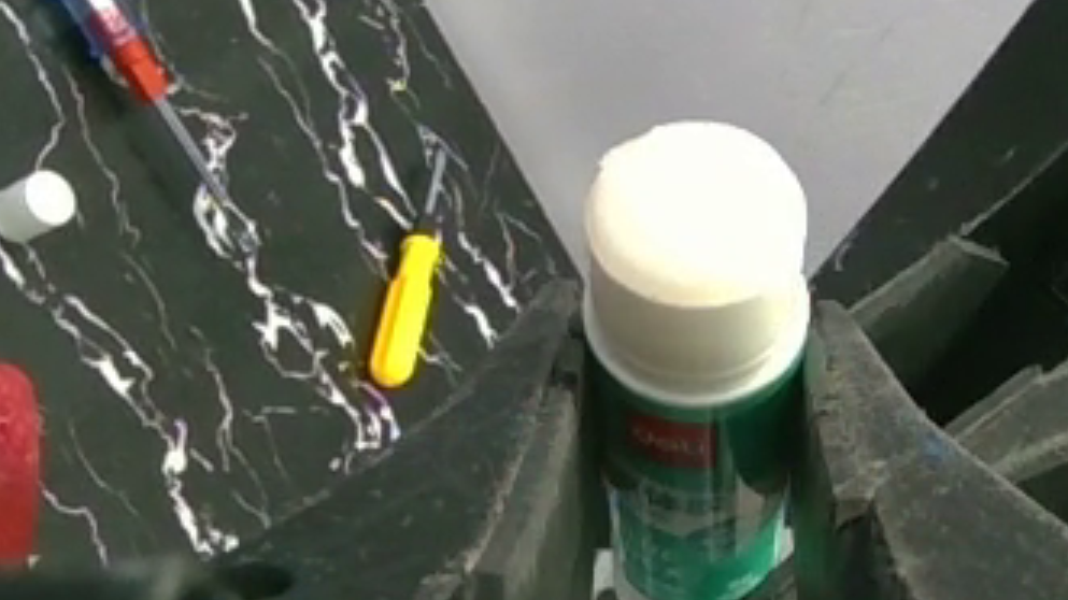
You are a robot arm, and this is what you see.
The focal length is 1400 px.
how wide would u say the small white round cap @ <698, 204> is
0.7 in
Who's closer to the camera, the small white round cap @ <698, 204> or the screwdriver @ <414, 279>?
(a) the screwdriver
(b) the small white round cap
b
